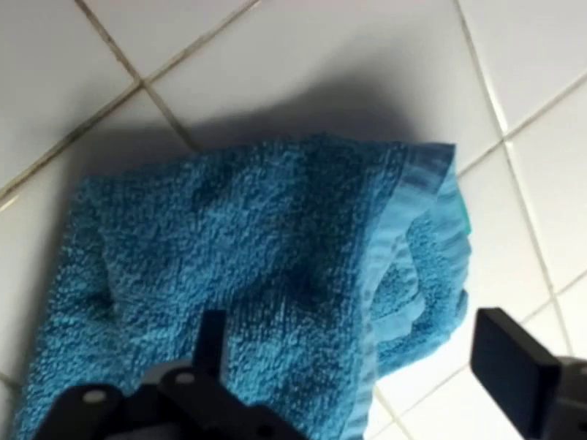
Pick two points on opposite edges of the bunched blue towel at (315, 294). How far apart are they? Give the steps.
True size ≈ 17.7 cm
Edge pixels: (45, 314), (464, 284)
Apparent size = √((464 - 45)² + (314 - 284)²) = 420 px
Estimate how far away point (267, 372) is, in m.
0.187
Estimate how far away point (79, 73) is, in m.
0.166
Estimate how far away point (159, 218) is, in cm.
17.9
